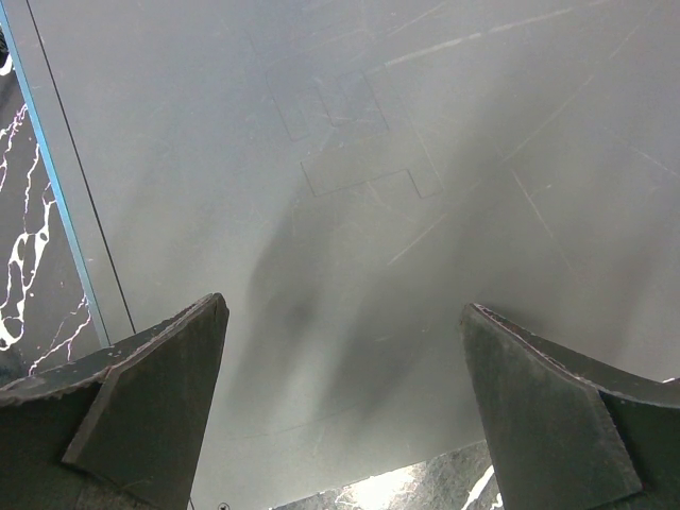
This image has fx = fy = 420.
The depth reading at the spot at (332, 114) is 0.170 meters.
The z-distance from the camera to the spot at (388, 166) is 0.163 meters.
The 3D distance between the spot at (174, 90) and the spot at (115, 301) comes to 0.101 meters.
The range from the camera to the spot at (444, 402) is 0.153 meters.
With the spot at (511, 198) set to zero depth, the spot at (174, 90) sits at 0.040 meters.
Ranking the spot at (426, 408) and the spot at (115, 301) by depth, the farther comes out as the spot at (115, 301).
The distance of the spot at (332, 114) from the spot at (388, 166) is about 0.033 meters.
